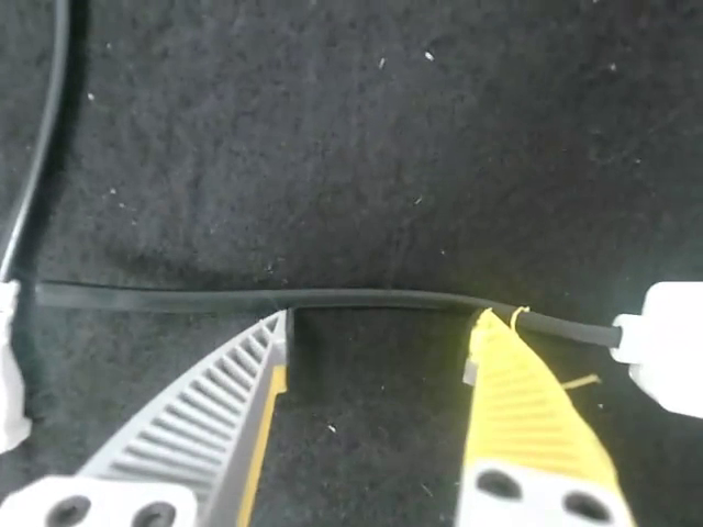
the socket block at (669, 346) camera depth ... 112 millimetres
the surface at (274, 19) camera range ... 107 millimetres
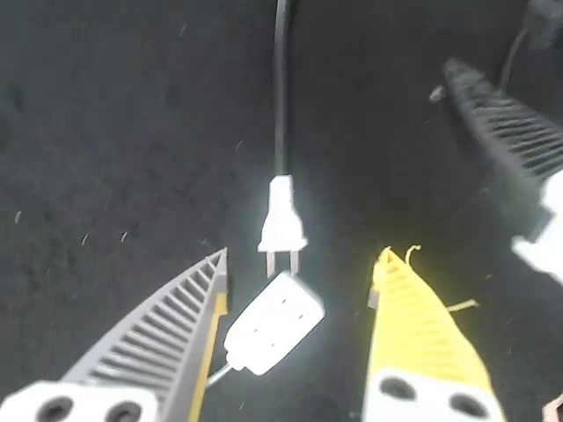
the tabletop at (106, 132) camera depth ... 227 millimetres
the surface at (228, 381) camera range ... 229 millimetres
